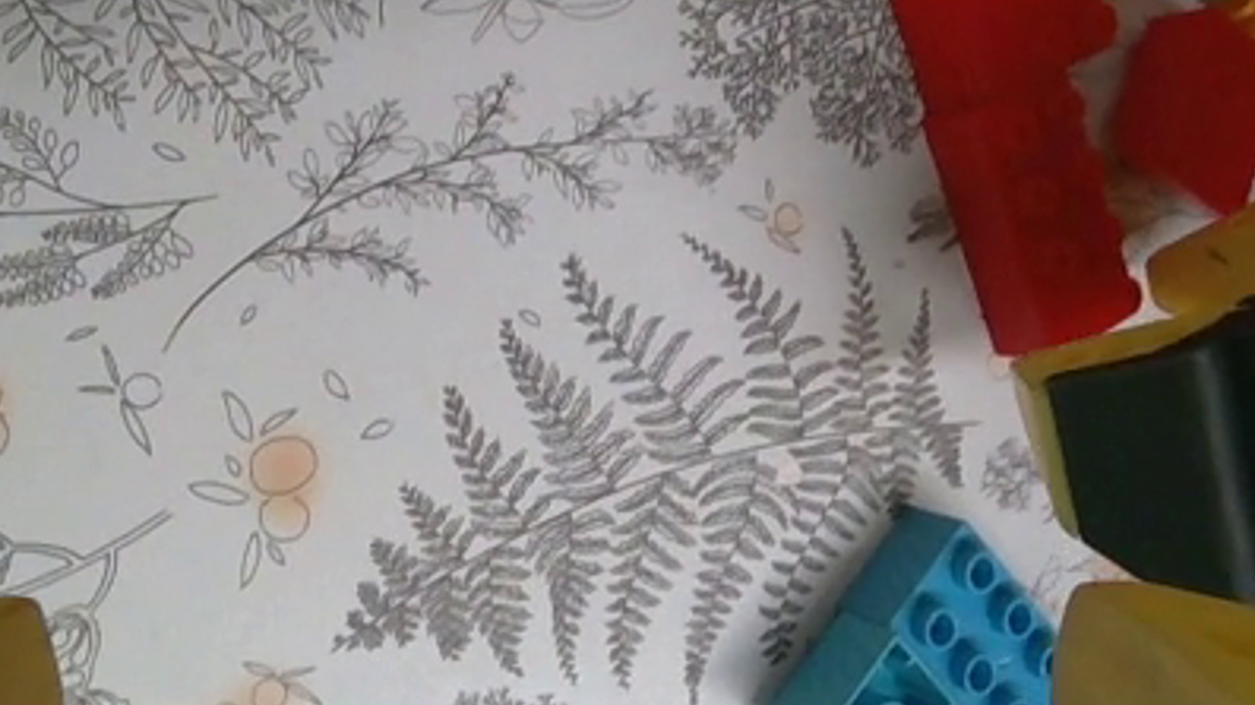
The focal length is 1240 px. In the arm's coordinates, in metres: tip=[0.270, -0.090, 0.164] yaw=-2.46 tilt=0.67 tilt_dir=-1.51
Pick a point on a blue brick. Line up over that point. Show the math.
Blue brick: at (934, 586)
Where the gripper would land: (215, 442)
Gap right in the image ≈ 0.155 m
Gap up in the image ≈ -0.039 m
Image right, in the arm's axes = (cos(yaw), sin(yaw)) = (cos(-2.46), sin(-2.46)) = (-0.777, -0.630)
Image up, in the arm's axes = (-sin(yaw), cos(yaw)) = (0.630, -0.777)
Move = gap right × image right + gap up × image up = 0.155 × (-0.777, -0.630) + (-0.039) × (0.630, -0.777) = (-0.145, -0.067) m
Goal = tip + move = (0.270, -0.090) + (-0.145, -0.067) = (0.125, -0.157) m
Length of the move = √((-0.145)² + (-0.067)²) = 0.160 m
Lined up before moving (within 0.02 m)? 0.160 ≥ 0.02, so no
